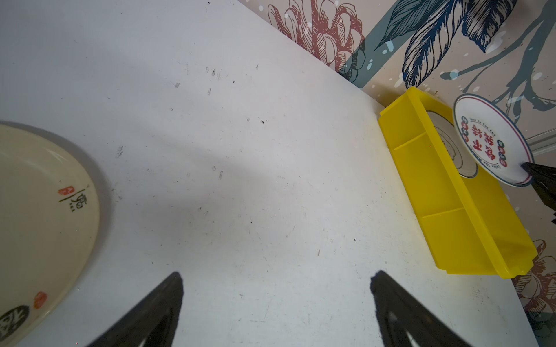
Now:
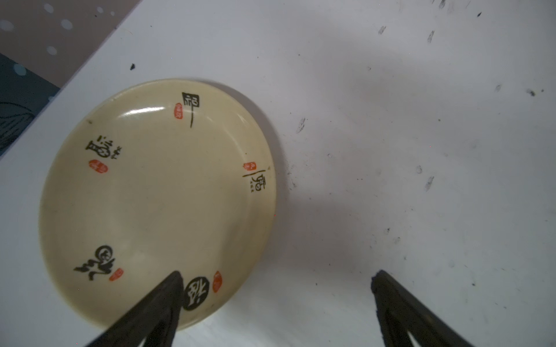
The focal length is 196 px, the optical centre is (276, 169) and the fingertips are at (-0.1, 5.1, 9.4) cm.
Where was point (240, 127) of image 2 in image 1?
[50, 159]
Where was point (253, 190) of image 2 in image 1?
[74, 209]
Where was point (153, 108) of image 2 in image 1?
out of view
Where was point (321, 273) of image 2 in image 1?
[154, 253]
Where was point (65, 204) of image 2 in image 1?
out of view
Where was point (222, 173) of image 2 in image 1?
[34, 200]
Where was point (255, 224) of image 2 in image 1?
[80, 235]
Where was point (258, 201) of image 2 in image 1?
[80, 217]
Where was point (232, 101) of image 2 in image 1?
[39, 139]
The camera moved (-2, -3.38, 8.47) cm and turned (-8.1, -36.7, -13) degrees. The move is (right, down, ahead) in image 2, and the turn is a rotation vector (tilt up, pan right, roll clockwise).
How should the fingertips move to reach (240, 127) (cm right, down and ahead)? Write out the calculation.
Match in image 1: (50, 159)
Lens distortion: small, but non-square pixels can throw off triangulation
Depth by eye ≈ 13.6 cm
Right of the camera ≈ -2.5 cm
Down from the camera ≈ -2.7 cm
Offset = (right, down, depth) - fingertips = (-2.5, -2.7, 13.6) - (-0.1, 5.1, 9.4) = (-2.4, -7.8, 4.2) cm
Between the fingers? no
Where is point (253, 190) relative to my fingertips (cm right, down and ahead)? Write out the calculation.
Match in image 1: (74, 209)
Lens distortion: small
Corrected for the turn = (74, 209) rotated by (8.1, 36.7, 13) degrees = (244, 152)
Parallax in y = 152 - 190 = -38 px
Pixels from centre = 152 - 169 = -17 px
Depth = (focal length × move down - pixels from centre × move ahead) / parallax = (196 × (-3.38) - (-17) × 8.47) / (-38) = (-662.48 - (-143.99)) / (-38) = -518.49 / (-38) = 13.6 cm
Right of the camera = (x - centre x) × depth / focal length = (253 - 276) × 13.6 / 196 = -1.6 cm
Down from the camera = (y - centre y) × depth / focal length = (190 - 169) × 13.6 / 196 = 1.5 cm
Offset = (right, down, depth) - fingertips = (-1.6, 1.5, 13.6) - (-0.1, 5.1, 9.4) = (-1.5, -3.6, 4.2) cm
Between the fingers? no
